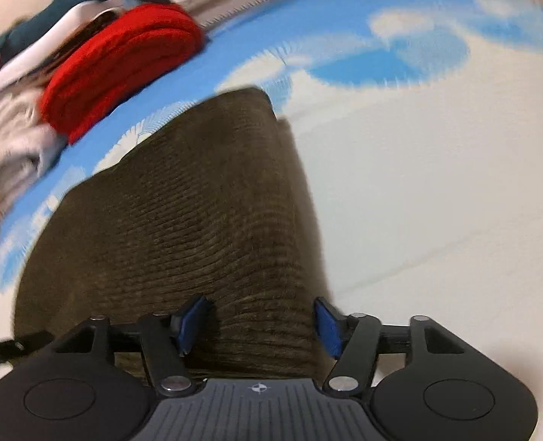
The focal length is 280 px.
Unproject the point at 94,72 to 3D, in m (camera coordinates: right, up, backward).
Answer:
(-0.516, 0.449, -0.636)

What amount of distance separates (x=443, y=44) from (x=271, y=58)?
0.295 metres

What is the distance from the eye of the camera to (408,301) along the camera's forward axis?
146 millimetres

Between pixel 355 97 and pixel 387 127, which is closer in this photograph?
pixel 387 127

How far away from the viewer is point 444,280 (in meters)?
0.144

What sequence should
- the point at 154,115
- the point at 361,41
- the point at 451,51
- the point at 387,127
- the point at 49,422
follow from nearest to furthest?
the point at 49,422 → the point at 387,127 → the point at 451,51 → the point at 361,41 → the point at 154,115

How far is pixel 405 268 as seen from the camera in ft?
0.522

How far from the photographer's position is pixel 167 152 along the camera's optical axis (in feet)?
0.735

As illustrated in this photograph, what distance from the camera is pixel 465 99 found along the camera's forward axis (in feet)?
0.718

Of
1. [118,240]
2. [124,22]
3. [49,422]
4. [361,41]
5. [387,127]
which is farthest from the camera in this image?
[124,22]

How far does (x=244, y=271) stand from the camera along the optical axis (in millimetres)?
134

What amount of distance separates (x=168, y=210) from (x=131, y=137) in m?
0.411

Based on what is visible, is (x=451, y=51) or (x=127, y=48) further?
(x=127, y=48)

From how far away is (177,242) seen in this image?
0.169m

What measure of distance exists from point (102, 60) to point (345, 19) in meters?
0.655

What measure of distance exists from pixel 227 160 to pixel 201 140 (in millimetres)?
43

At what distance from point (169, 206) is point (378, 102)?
0.749 ft

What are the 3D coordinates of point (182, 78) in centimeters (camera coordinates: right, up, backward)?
(-21.4, 35.2, -61.2)

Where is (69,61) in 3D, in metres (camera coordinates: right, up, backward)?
(-0.614, 0.505, -0.609)

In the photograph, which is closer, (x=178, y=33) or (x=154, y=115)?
(x=154, y=115)

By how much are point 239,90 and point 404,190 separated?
0.174 meters

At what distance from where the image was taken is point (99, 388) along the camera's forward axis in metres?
0.046

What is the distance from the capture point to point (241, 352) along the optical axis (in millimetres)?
114
